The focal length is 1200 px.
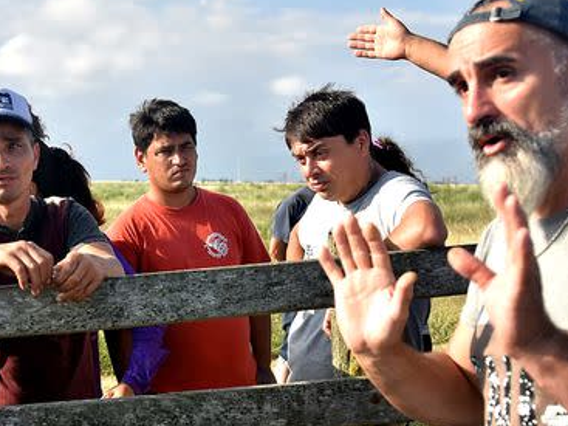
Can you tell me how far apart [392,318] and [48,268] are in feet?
4.08

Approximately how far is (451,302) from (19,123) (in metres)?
11.8

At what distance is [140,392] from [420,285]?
1.82m

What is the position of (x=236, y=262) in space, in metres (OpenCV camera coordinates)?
(-0.24, 0.25, 5.95)

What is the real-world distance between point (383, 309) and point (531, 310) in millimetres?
637

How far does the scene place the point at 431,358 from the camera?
130 inches

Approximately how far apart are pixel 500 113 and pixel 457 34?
0.84 feet

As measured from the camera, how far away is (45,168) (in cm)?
620

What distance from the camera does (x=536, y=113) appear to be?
116 inches

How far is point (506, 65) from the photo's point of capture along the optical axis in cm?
299

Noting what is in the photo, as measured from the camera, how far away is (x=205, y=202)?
6083 mm

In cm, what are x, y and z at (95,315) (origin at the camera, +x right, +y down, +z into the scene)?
(-61, 33, 384)

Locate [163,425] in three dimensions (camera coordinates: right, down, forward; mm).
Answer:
(-396, 699, 3910)

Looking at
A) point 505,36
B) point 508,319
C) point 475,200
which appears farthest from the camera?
point 475,200

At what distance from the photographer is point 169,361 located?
5628 mm

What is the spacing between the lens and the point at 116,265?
399 centimetres

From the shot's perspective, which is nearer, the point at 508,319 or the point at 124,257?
the point at 508,319

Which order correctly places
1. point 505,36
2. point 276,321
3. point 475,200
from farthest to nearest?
point 475,200 → point 276,321 → point 505,36

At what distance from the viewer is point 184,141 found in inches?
240

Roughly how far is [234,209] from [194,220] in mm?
247

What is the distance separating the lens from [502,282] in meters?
2.52

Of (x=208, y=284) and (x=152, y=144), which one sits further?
(x=152, y=144)

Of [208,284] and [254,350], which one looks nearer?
[208,284]
